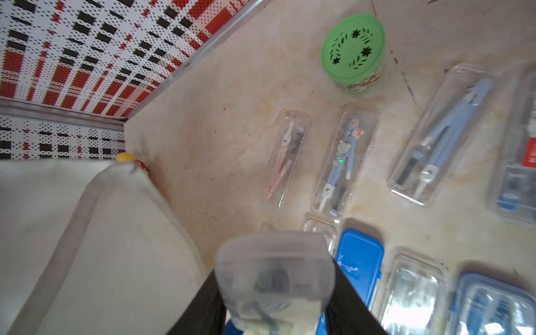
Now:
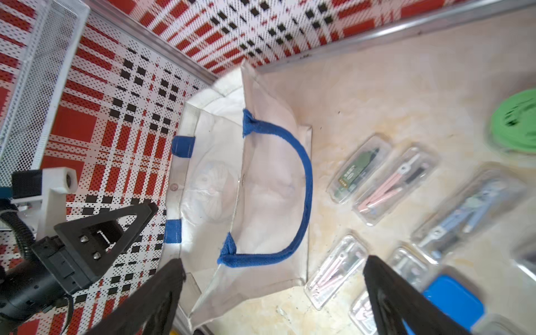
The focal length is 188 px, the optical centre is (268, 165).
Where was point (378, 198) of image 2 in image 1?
[276, 180]
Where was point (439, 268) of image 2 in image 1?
[342, 223]
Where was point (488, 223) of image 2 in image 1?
[362, 162]
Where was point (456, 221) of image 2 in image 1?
[338, 172]
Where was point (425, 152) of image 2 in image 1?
[298, 117]
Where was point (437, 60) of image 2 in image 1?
[281, 27]
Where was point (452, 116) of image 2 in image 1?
[308, 73]
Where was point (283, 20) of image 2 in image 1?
[141, 38]
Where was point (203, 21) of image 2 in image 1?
[56, 67]
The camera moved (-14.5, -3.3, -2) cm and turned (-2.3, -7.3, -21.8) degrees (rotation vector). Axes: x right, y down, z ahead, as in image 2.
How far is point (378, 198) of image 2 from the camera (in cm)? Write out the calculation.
Match in image 1: (276, 180)
Lens distortion: small
Corrected for the turn = (276, 180) rotated by (2.3, 7.3, 21.8) degrees = (295, 179)
Disparity in x = 295 − 378 = -83 px
Pixels from centre = 295 − 268 = 27 px
Depth = (focal length × move right − pixels from centre × move ahead) ÷ disparity = (188 × (-14.5) − 27 × (-2)) ÷ (-83) = (-2726 − (-54)) ÷ (-83) = -2672 ÷ (-83) = 32.2 cm
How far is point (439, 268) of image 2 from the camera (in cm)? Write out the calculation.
Match in image 1: (342, 223)
Lens distortion: small, but non-square pixels can throw off triangulation
Estimated depth ≈ 26.6 cm
